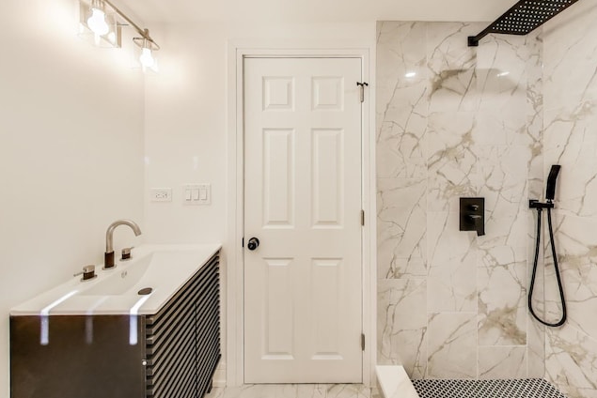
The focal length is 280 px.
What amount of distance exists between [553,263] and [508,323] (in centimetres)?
47

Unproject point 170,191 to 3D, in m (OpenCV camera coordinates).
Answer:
(-0.84, -0.05, 1.83)

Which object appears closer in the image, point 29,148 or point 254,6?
point 29,148

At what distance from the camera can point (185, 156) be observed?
182 cm

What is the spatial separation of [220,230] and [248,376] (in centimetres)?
99

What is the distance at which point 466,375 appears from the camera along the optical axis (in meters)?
1.80

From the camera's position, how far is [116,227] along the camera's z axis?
1.43 meters

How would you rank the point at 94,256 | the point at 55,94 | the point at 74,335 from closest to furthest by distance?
the point at 74,335, the point at 55,94, the point at 94,256

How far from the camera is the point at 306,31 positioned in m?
1.78

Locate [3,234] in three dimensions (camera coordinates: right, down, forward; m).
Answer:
(-1.03, 0.12, 0.97)

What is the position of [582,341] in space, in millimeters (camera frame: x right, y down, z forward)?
(1590, 798, 1544)

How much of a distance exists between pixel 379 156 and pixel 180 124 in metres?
1.32

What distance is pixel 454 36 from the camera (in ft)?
5.83

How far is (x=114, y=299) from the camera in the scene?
3.26ft

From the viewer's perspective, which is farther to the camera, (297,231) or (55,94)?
(297,231)

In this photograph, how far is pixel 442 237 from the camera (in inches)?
70.6

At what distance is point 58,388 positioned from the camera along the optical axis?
931mm

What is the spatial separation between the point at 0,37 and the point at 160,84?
0.87 m

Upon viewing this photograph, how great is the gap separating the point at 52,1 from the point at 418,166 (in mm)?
2013

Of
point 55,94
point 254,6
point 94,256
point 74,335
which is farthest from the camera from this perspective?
point 254,6

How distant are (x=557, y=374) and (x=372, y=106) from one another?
2.01 meters

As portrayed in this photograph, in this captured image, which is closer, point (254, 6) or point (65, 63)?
point (65, 63)

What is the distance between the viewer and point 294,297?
1818 millimetres
